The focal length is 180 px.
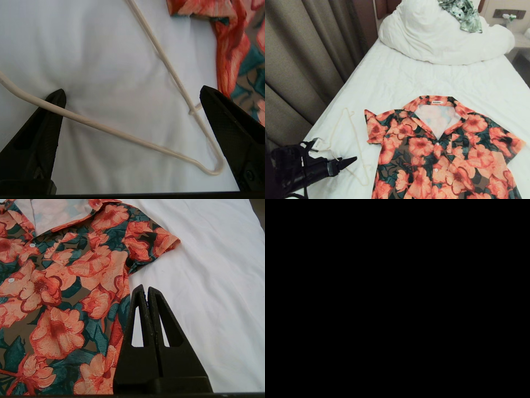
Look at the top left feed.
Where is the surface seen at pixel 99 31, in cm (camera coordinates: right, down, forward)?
(-2.1, -4.4, 11.4)

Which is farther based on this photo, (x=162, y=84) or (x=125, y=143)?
(x=162, y=84)

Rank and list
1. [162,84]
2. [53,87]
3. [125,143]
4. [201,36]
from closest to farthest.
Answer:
1. [53,87]
2. [125,143]
3. [162,84]
4. [201,36]

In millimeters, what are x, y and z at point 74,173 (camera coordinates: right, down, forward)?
(-31, 39, 92)

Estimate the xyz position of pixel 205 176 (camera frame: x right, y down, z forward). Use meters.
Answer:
(0.064, 0.068, 0.162)

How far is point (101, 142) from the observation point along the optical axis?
0.346 ft

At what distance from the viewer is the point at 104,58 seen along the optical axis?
0.114 metres

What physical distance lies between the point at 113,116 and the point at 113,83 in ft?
0.070

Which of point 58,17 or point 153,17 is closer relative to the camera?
point 58,17

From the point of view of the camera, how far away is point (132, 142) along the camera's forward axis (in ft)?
0.391

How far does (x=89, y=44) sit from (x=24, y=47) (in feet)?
0.123

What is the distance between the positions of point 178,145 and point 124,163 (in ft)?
0.173

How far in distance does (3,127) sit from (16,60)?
0.032 m

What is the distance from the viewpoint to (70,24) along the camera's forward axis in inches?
4.03

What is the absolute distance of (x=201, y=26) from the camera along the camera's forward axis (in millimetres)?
188

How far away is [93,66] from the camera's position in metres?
0.108

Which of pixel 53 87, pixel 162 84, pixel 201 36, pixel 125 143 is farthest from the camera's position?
pixel 201 36

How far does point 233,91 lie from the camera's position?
0.726ft

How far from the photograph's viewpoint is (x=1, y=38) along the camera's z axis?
7.9cm

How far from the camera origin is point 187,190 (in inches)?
5.77

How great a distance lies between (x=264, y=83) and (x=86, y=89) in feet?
0.796

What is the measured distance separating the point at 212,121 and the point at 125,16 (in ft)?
0.302

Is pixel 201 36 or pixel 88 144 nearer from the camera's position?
pixel 88 144
